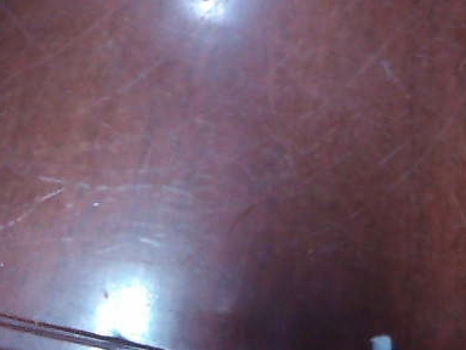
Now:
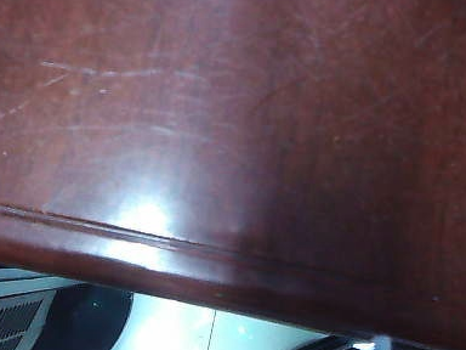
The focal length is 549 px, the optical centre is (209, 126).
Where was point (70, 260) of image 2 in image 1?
out of view
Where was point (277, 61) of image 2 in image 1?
[255, 177]
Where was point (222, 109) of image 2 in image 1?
[205, 222]
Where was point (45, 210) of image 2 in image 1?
[37, 321]
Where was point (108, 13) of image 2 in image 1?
[103, 132]
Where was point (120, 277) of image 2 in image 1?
out of view
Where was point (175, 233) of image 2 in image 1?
[159, 343]
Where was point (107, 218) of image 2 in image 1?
[95, 328]
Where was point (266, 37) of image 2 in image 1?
[245, 155]
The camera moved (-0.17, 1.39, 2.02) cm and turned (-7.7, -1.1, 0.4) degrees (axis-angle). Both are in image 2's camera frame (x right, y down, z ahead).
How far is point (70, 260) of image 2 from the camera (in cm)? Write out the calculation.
In image 1: out of view, so can't triangulate
Estimated depth: about 18.3 cm
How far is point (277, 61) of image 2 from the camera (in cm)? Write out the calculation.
In image 1: (255, 177)
Lens distortion: small
Corrected for the turn = (255, 177) rotated by (7.7, 1.1, -0.4) degrees = (266, 103)
Shift in y = 103 - 61 = 42 px
Pixels from centre = 103 - 126 = -23 px
Depth = (focal length * move down - pixels from centre * move ahead) / shift = (549 * 1.39 - (-23) * 2.02) / 42 = (763.11 - (-46.46)) / 42 = 809.57 / 42 = 19.3 cm
